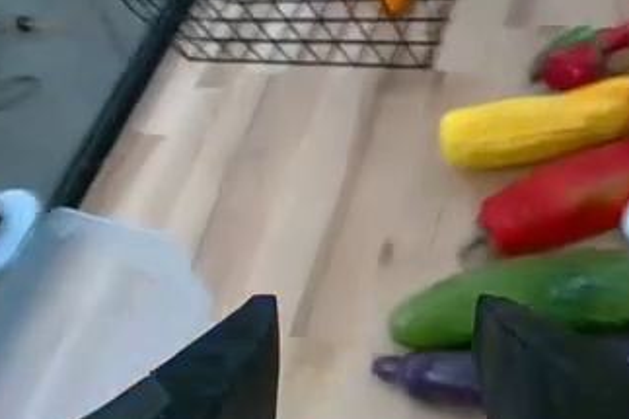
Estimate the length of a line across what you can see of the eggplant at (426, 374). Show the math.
Actual size ≈ 2.6 cm
Edges: (426, 351), (426, 402)
Size in the image = 402 − 351 = 51 px
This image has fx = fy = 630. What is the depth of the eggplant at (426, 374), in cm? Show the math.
Distance = focal length × actual size ÷ size in the image = 630 × 2.6 ÷ 51 = 32.1 cm
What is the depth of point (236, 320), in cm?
9.5
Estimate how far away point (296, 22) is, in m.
0.56
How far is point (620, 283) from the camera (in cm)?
30.9
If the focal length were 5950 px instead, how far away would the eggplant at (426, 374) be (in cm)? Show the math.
Distance = focal length × actual size ÷ size in the image = 5950 × 2.6 ÷ 51 = 303.3 cm
